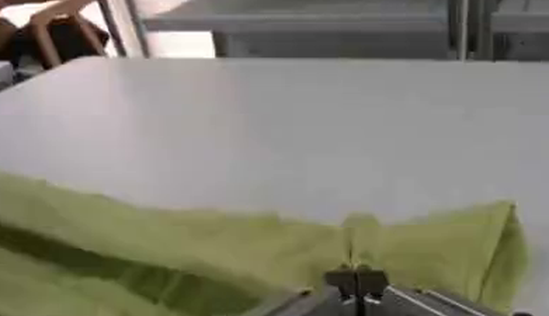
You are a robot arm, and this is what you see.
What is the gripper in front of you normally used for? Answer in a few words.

Grasping and holding things

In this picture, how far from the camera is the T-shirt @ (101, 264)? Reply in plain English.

36.8 centimeters or so.

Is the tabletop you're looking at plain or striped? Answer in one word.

Plain

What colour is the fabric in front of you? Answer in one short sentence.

The fabric is yellowish green.

